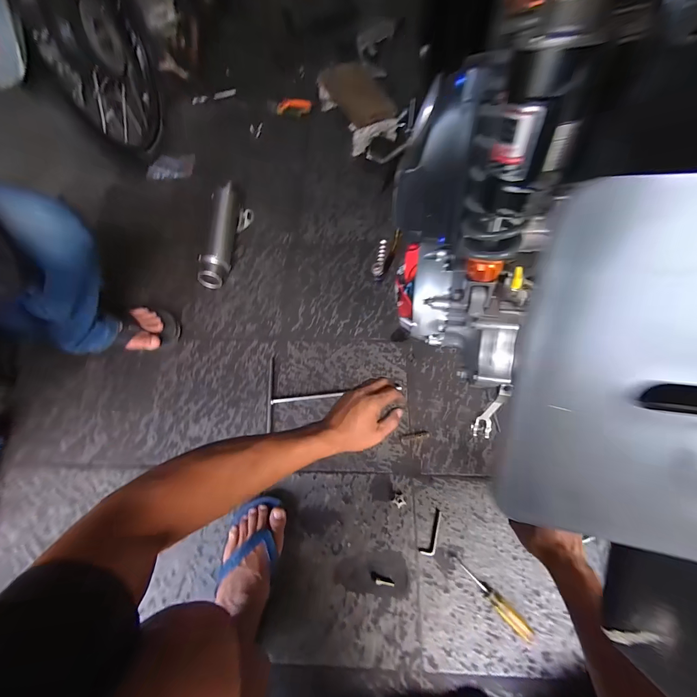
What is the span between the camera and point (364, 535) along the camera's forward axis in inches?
22.37

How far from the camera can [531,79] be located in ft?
0.578

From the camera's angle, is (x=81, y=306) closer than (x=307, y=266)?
Yes

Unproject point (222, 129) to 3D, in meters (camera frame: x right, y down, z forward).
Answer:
(-0.460, -0.800, 1.102)

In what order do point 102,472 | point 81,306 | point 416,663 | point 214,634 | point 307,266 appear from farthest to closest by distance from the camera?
1. point 307,266
2. point 102,472
3. point 81,306
4. point 416,663
5. point 214,634

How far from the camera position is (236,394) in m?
0.690

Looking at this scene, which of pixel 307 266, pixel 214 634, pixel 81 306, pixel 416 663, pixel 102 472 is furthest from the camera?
pixel 307 266

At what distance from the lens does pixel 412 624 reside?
51.6cm

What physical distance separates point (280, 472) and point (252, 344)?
1.408 feet

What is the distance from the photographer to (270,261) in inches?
32.89

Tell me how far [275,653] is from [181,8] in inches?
59.45

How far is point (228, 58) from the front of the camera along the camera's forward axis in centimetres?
110.3

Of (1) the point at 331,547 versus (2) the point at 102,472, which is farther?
(2) the point at 102,472

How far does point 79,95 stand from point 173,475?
916 millimetres

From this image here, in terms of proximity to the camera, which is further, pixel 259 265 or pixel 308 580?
pixel 259 265

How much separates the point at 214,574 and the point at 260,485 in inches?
13.88

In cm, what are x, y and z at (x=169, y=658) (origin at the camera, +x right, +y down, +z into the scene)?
(-11.8, 20.3, 19.8)

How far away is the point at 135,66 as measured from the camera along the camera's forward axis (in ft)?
2.759

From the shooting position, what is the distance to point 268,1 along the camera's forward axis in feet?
3.545

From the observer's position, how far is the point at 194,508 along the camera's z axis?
0.304 metres

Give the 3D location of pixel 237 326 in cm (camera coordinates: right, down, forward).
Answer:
(-27.8, -5.4, 75.4)

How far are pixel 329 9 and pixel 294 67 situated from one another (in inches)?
9.73

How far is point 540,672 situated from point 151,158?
149.7 centimetres
